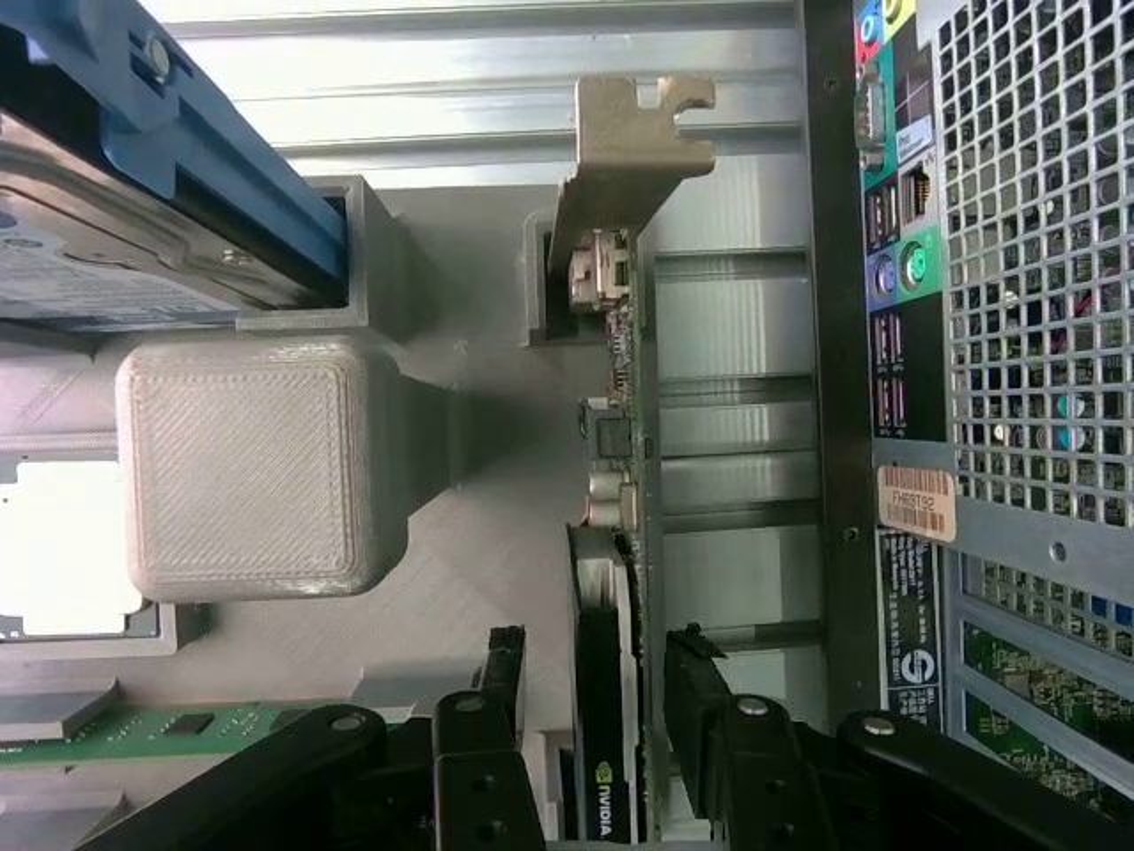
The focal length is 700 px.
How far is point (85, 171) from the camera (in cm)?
8.5
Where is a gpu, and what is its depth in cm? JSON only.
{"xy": [603, 655], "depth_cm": 14.0}
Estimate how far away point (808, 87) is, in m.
0.202
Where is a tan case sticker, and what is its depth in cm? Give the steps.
Location: (920, 504)
Endpoints: (917, 468), (917, 534)
Span in pixels = 534 - 468 = 66 px
Physical span ≈ 1.7 cm
Distance from the camera = focal length * physical span / span in pixels = 700 * 1.7 / 66 = 18.0 cm
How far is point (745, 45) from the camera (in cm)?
22.1
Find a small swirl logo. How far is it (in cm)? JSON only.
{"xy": [603, 779], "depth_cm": 14.2}
